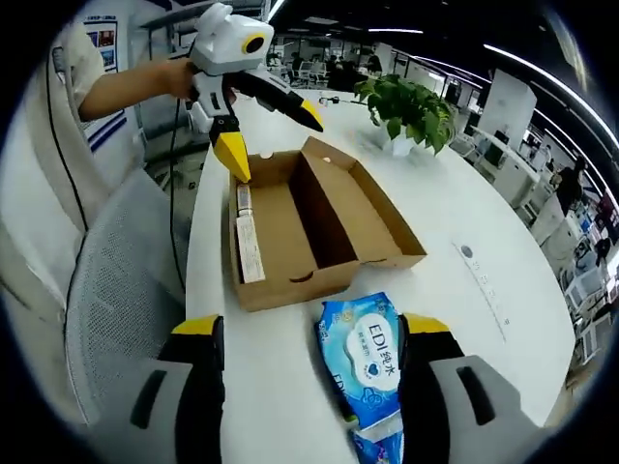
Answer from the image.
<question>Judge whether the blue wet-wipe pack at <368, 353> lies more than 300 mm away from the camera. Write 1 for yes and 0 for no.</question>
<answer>0</answer>
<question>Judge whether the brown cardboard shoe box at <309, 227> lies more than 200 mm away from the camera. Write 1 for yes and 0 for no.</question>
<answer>1</answer>
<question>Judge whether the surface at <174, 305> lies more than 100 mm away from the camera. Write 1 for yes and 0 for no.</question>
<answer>1</answer>
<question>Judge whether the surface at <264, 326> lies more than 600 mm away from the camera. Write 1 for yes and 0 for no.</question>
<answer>0</answer>
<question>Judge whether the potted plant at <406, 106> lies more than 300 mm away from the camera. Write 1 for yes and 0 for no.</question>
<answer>1</answer>
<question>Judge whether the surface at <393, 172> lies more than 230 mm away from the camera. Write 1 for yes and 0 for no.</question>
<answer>1</answer>
